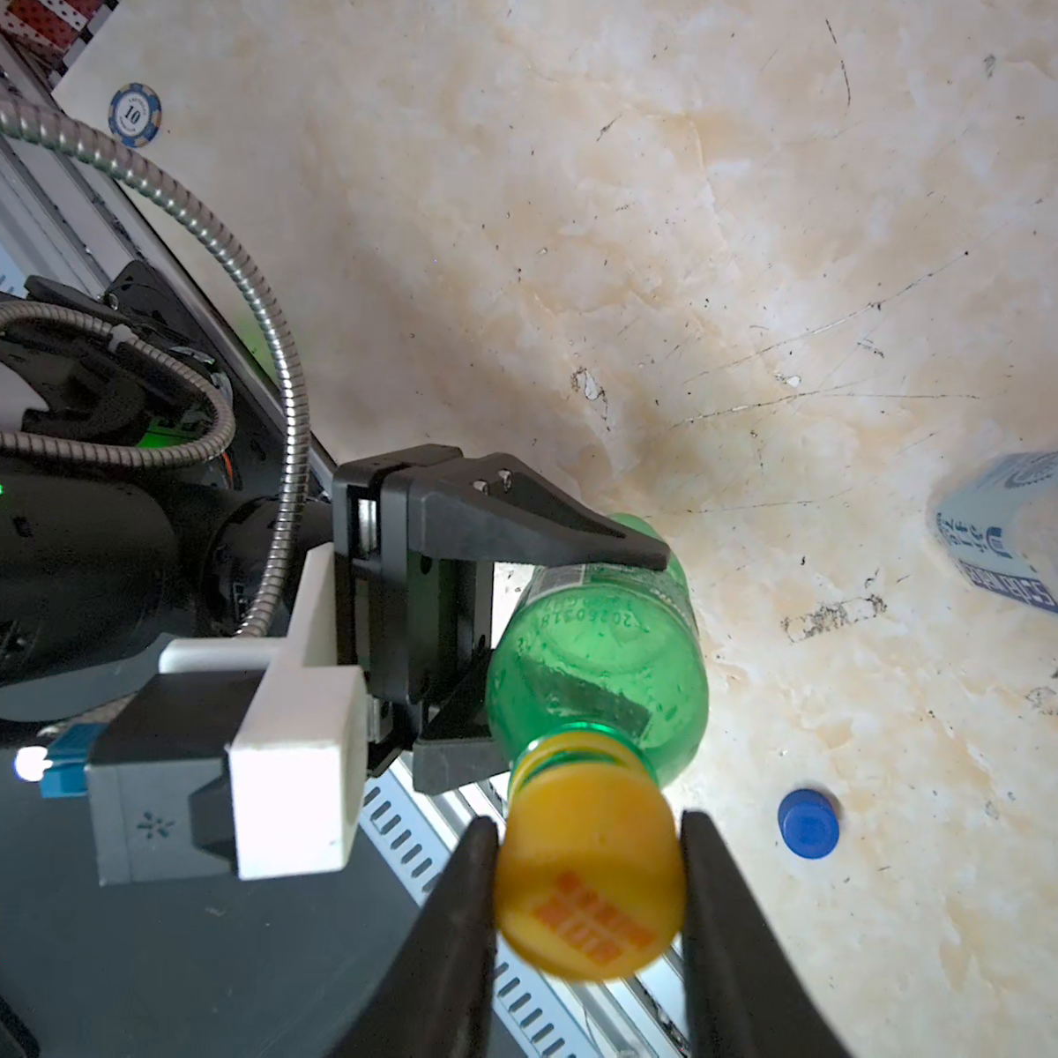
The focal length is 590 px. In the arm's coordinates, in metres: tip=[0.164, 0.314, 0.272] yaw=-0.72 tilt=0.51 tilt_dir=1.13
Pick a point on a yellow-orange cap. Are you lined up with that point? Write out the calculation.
Yellow-orange cap: pixel (591, 901)
Spot straight below the gripper: (595, 858)
Gap right in the picture ≈ 0.002 m
Gap up in the picture ≈ 0.002 m
Picture right, in the arm's axes = (cos(yaw), sin(yaw)) = (cos(-0.72), sin(-0.72)) = (0.752, -0.659)
Picture up, in the arm's axes = (-sin(yaw), cos(yaw)) = (0.659, 0.752)
Move = gap right × picture right + gap up × picture up = 0.002 × (0.752, -0.659) + 0.002 × (0.659, 0.752) = (0.003, 0.000) m
Target = tip + move = (0.164, 0.314) + (0.003, 0.000) = (0.167, 0.314) m
Distance to move = √(0.003² + 0.000²) = 0.003 m
Lined up (within 0.02 m)? 0.003 < 0.02, so yes
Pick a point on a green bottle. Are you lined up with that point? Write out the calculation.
Green bottle: pixel (599, 668)
Spot straight below the gripper: (595, 858)
Gap right in the picture ≈ -0.007 m
Gap up in the picture ≈ 0.018 m
Picture right, in the arm's axes = (cos(yaw), sin(yaw)) = (cos(-0.72), sin(-0.72)) = (0.752, -0.659)
Picture up, in the arm's axes = (-sin(yaw), cos(yaw)) = (0.659, 0.752)
Move = gap right × picture right + gap up × picture up = -0.007 × (0.752, -0.659) + 0.018 × (0.659, 0.752) = (0.007, 0.018) m
Target = tip + move = (0.164, 0.314) + (0.007, 0.018) = (0.171, 0.332) m
Distance to move = √(0.007² + 0.018²) = 0.019 m
Lined up (within 0.02 m)? 0.019 < 0.02, so yes
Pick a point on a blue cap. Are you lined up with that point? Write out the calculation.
Blue cap: pixel (809, 823)
Spot straight below the gripper: (595, 858)
Gap right in the picture ≈ 0.084 m
Gap up in the picture ≈ -0.099 m, ignoring height (the point only appears above the landing spot because of the viewpoint)
Picture right, in the arm's axes = (cos(yaw), sin(yaw)) = (cos(-0.72), sin(-0.72)) = (0.752, -0.659)
Picture up, in the arm's axes = (-sin(yaw), cos(yaw)) = (0.659, 0.752)
Move = gap right × picture right + gap up × picture up = 0.084 × (0.752, -0.659) + (-0.099) × (0.659, 0.752) = (-0.002, -0.130) m
Target = tip + move = (0.164, 0.314) + (-0.002, -0.130) = (0.162, 0.184) m
Distance to move = √((-0.002)² + (-0.130)²) = 0.130 m
Lined up (within 0.02 m)? 0.130 ≥ 0.02, so no
